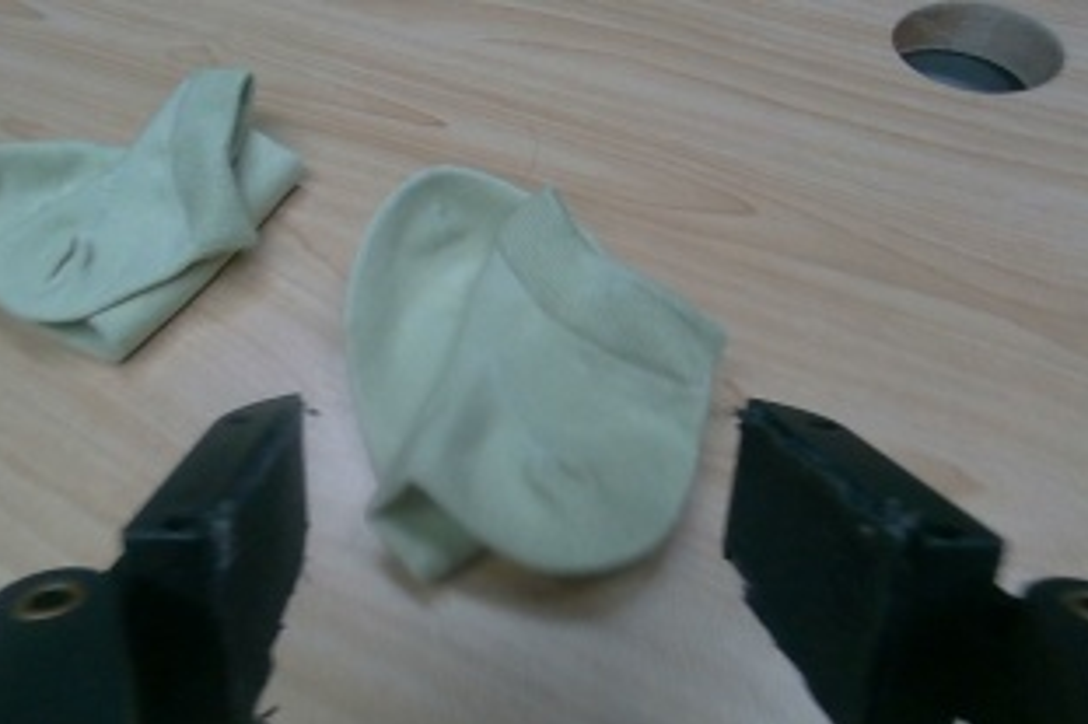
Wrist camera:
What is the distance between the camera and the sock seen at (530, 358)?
17.2 cm
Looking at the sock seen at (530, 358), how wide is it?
8.4 cm
